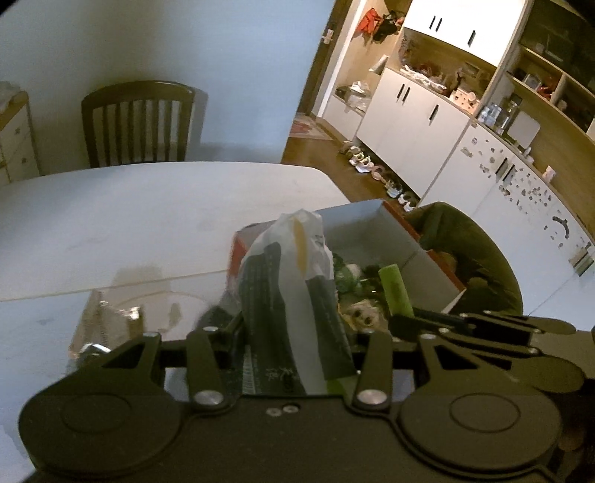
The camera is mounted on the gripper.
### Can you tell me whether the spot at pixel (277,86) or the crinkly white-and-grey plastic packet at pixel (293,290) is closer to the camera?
That would be the crinkly white-and-grey plastic packet at pixel (293,290).

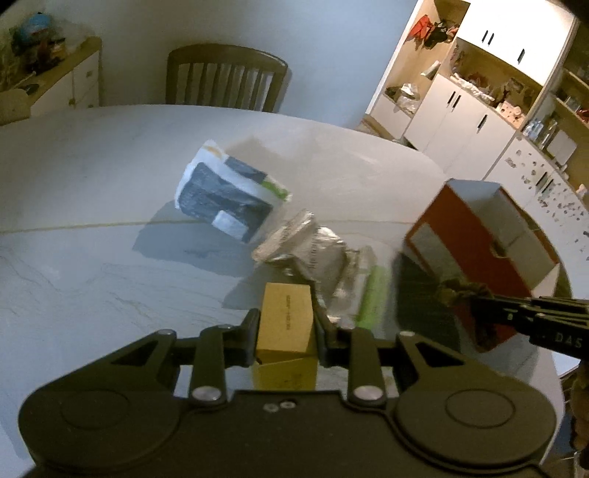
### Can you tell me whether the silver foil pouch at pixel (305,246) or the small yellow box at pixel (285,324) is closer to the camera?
That would be the small yellow box.

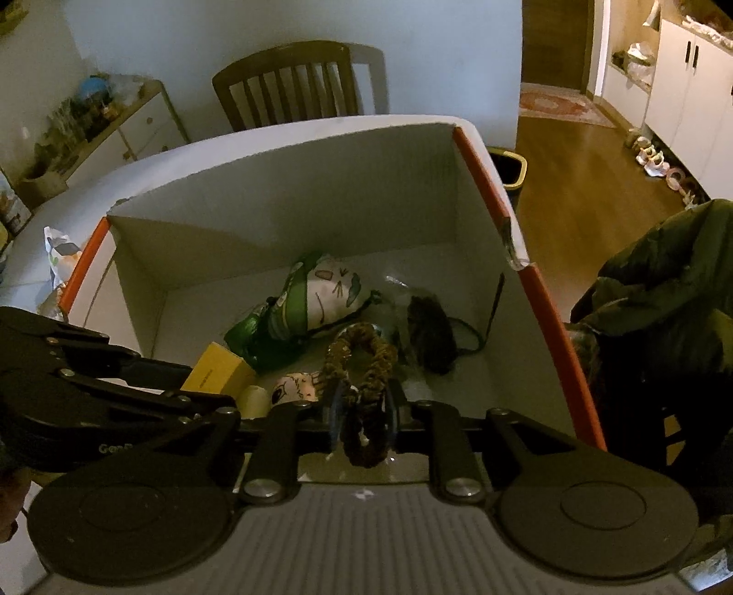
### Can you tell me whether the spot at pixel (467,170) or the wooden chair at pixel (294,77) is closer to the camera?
That would be the spot at pixel (467,170).

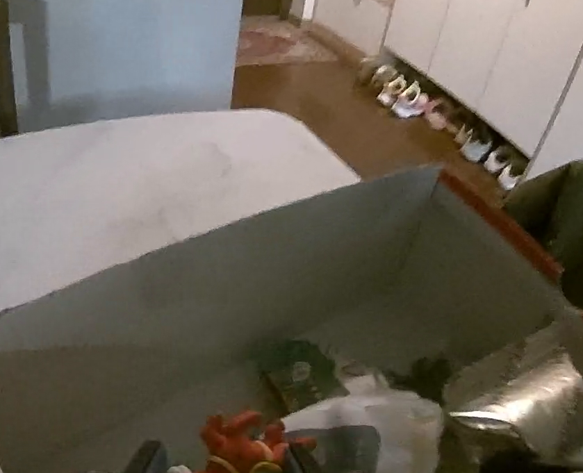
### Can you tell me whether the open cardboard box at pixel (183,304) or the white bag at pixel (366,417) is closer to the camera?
That would be the white bag.

